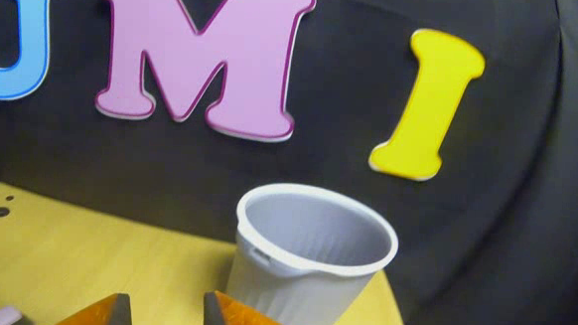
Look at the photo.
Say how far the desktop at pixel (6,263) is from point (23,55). 20.4 inches.
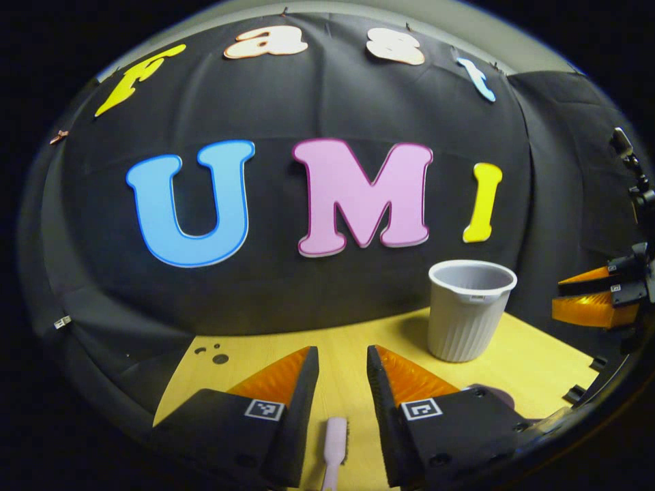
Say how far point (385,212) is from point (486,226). 15.7 inches.
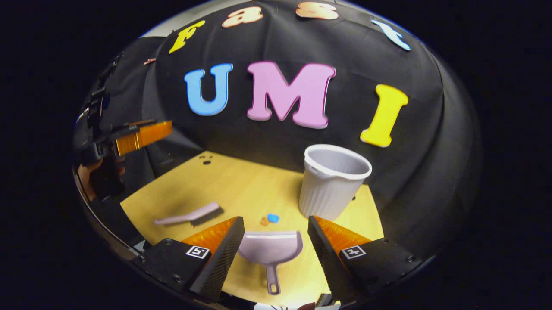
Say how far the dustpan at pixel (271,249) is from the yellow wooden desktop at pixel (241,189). 14.3 inches.
